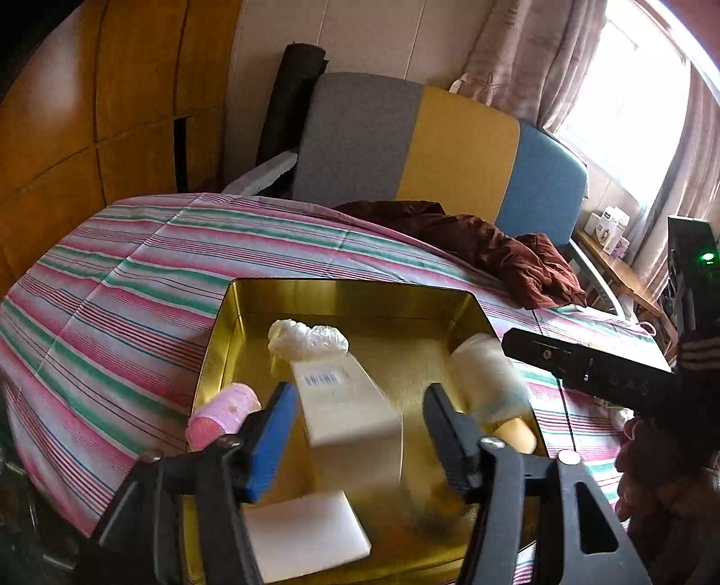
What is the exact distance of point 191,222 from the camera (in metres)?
0.420

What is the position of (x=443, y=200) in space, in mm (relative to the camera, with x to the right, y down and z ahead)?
(298, -403, 875)

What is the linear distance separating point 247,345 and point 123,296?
0.213 meters

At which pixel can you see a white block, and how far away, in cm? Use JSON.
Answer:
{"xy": [305, 536], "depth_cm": 13.8}

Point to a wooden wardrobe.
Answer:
(90, 113)

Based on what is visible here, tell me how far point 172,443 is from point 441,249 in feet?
1.564

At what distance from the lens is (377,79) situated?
701 mm

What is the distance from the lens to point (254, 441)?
0.075 m

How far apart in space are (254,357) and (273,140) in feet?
3.168

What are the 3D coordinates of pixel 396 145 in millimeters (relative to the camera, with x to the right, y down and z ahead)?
(127, -573, 802)

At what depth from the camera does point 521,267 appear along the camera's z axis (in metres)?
0.405

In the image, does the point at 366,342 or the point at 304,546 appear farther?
the point at 366,342

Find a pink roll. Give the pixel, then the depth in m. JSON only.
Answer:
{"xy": [225, 414], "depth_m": 0.152}

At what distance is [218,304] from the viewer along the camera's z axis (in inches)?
11.92

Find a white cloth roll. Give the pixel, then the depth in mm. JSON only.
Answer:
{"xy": [490, 378], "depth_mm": 203}

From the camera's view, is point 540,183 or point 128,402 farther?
point 540,183

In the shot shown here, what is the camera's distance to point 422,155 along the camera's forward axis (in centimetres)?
80.8

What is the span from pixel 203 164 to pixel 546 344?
4.357 ft

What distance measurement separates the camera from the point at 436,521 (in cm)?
17.7

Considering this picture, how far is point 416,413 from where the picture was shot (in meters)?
0.250

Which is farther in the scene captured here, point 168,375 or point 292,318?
point 292,318

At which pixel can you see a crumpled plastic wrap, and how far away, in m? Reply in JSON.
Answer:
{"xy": [310, 337], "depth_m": 0.233}

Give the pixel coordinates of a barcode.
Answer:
[322, 379]
